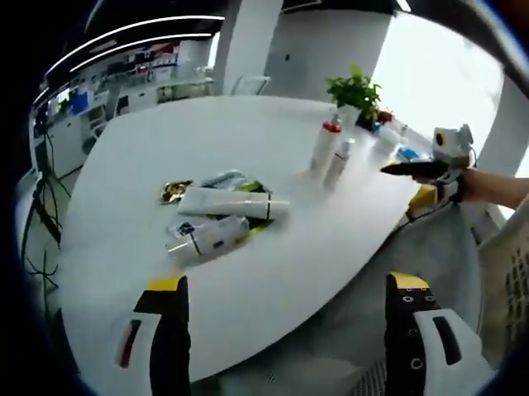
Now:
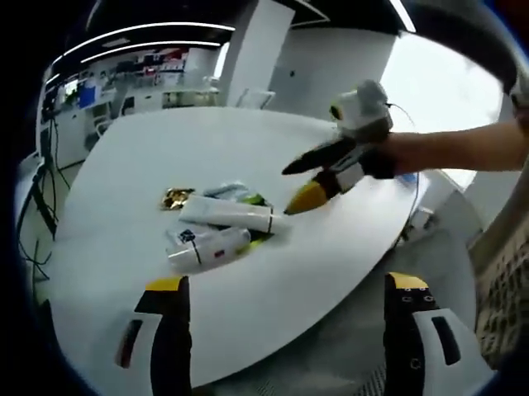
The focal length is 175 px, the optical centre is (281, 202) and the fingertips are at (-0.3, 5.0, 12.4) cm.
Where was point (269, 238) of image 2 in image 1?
[269, 225]
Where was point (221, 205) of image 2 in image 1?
[218, 195]
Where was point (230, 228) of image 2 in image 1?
[228, 218]
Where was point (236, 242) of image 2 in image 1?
[235, 231]
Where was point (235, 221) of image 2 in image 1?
[233, 210]
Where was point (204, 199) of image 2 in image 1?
[202, 190]
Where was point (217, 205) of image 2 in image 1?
[215, 194]
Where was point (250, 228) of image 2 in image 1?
[249, 216]
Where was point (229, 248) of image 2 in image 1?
[228, 238]
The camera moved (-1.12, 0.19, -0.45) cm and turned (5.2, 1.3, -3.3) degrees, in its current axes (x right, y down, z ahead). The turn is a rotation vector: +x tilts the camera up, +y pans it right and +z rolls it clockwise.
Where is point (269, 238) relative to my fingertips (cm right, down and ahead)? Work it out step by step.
Match in image 1: (269, 225)
Lens distortion: small
Without the rotation = (269, 225) rotated by (-5.2, -1.3, 3.3) degrees = (263, 241)
Disparity in x = 263 - 269 = -6 px, too small to triangulate
Depth ~ 29.0 cm
Right of the camera ~ -1.9 cm
Down from the camera ~ 6.1 cm
Offset = (right, down, depth) - fingertips = (-1.9, 6.1, 29.0) - (-0.3, 5.0, 12.4) = (-1.6, 1.1, 16.6) cm
Would the fingertips close on that exact spot? no
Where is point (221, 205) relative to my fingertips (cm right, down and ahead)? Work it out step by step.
Match in image 1: (218, 195)
Lens distortion: small
Without the rotation = (218, 195) rotated by (-5.2, -1.3, 3.3) degrees = (214, 207)
Disparity in x = 214 - 221 = -7 px, too small to triangulate
Depth ~ 28.6 cm
Right of the camera ~ -10.3 cm
Down from the camera ~ 0.5 cm
Offset = (right, down, depth) - fingertips = (-10.3, 0.5, 28.6) - (-0.3, 5.0, 12.4) = (-10.0, -4.5, 16.2) cm
Would the fingertips close on that exact spot? no
